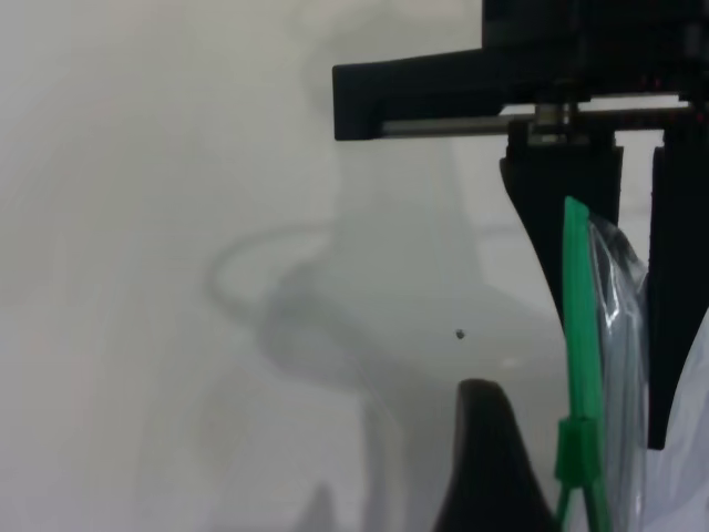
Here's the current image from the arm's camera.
The camera sees pixel (69,321) at a depth of 29 centimeters.
From the lens, pixel (430,38) is about 37 centimeters away.
Pixel (346,451) lies at roughly 29 centimeters from the camera.
The direct distance between pixel (634,147) and pixel (324,206) works out to 18 centimeters.
Comparing pixel (634,147) with pixel (324,206), the nearer to the camera is pixel (324,206).
Pixel (117,130) appears at a camera distance of 33 centimeters.
The estimated depth of pixel (283,295) from the camera is 31 centimeters.
The real-world distance between pixel (430,38) and pixel (117,130) is approximately 17 centimeters.
